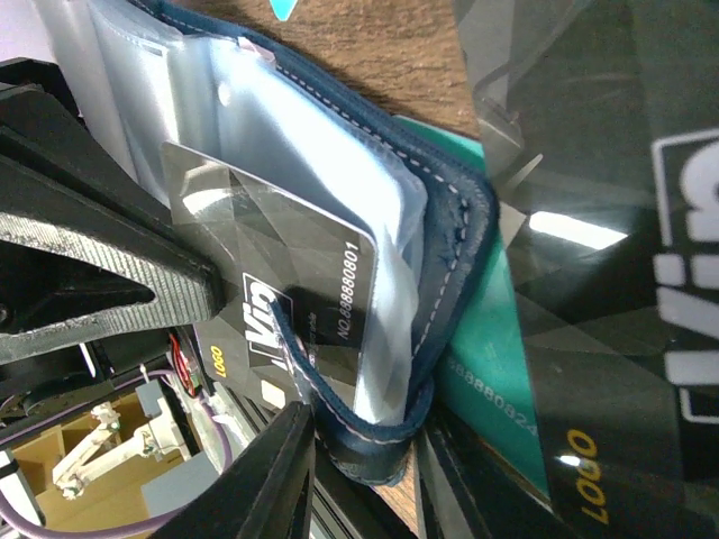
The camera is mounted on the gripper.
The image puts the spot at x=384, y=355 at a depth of 81 mm.
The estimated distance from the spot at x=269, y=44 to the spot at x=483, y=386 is 77 mm.
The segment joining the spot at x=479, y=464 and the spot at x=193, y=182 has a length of 76 mm.
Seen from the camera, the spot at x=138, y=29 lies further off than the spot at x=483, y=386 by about 25 mm.
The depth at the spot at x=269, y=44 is 87 mm.
